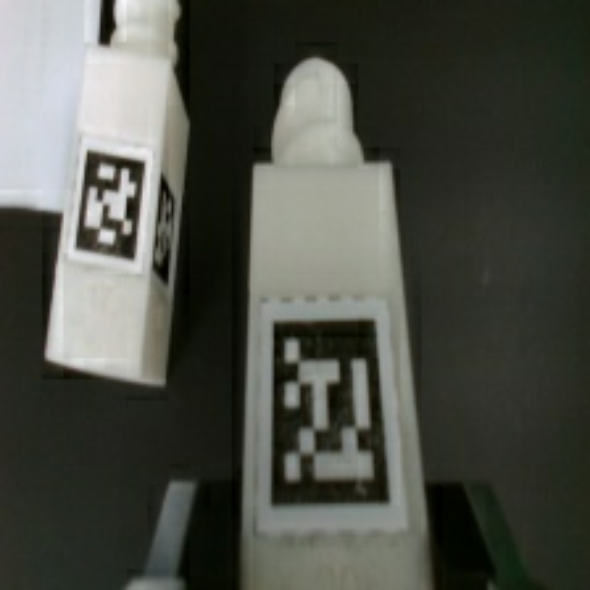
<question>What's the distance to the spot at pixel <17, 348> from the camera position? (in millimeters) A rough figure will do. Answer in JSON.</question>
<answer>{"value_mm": 160}</answer>
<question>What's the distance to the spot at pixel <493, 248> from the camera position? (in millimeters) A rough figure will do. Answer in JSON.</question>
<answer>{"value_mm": 175}</answer>
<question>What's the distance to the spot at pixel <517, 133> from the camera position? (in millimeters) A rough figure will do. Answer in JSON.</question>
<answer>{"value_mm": 181}</answer>
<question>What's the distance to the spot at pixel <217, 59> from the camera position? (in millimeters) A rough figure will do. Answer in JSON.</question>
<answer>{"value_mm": 178}</answer>
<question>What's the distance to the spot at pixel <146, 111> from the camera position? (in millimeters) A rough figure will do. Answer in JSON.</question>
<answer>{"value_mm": 142}</answer>
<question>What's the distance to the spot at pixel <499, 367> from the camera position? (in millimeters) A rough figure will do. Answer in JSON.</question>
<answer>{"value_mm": 170}</answer>
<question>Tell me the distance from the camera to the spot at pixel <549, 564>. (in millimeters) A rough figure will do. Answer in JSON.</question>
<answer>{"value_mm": 162}</answer>
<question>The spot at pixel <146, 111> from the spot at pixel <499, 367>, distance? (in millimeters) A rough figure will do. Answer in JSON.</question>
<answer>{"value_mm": 145}</answer>
